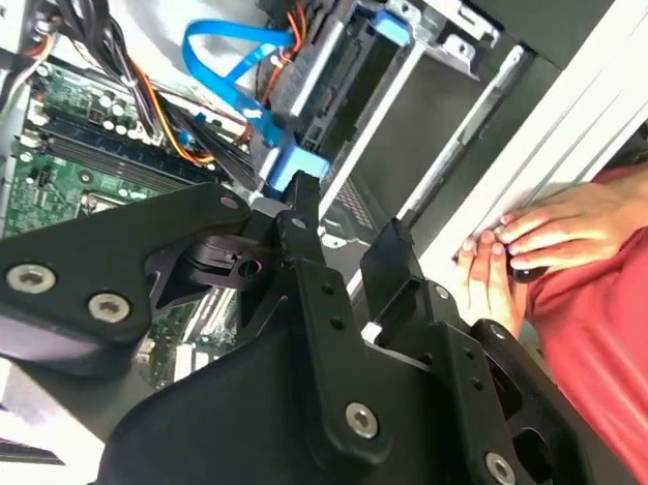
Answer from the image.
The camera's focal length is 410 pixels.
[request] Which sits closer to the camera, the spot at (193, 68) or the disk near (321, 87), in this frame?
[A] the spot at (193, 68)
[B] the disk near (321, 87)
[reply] [A]
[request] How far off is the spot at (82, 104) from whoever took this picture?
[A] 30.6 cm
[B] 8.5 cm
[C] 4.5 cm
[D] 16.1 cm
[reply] [A]
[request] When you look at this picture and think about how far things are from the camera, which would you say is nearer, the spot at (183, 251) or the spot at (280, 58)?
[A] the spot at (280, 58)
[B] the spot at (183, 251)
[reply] [B]
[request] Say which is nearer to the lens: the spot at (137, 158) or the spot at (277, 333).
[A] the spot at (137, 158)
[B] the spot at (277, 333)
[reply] [B]
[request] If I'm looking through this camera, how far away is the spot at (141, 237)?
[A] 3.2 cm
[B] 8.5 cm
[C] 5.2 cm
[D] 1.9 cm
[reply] [B]
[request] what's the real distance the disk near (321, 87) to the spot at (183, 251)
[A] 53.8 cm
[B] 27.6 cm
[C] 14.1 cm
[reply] [C]
